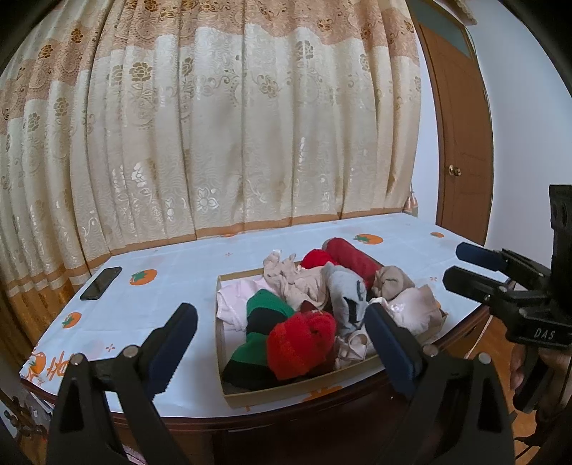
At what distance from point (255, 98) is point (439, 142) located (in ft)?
3.097

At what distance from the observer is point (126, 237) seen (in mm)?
601

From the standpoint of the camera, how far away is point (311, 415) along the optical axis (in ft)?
0.617

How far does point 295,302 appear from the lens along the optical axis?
28.0 centimetres

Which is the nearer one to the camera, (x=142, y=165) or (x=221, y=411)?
(x=221, y=411)

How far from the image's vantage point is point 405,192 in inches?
31.31

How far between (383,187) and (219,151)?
1.971ft

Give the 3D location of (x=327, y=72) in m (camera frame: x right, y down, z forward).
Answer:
(0.161, -0.576, 0.550)

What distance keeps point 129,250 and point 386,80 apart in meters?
1.106

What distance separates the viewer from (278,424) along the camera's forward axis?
0.180 meters

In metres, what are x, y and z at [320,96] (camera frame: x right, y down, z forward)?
(0.128, -0.466, 0.567)

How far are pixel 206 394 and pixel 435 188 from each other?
4.016 ft

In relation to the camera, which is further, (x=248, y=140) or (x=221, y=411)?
(x=248, y=140)

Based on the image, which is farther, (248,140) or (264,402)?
(248,140)

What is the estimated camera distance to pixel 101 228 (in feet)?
1.826

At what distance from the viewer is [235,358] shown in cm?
20.7

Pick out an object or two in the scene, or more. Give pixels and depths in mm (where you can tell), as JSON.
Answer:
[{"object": "black phone", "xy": [101, 283], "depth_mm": 432}, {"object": "patterned curtain", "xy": [232, 125], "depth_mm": 570}, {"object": "shallow cardboard drawer tray", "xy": [286, 391], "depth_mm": 185}, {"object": "brown door", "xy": [461, 143]}, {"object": "dark red roll", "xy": [352, 259], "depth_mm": 358}, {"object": "white cloth", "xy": [172, 286], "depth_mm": 422}]

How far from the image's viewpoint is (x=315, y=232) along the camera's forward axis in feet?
2.209
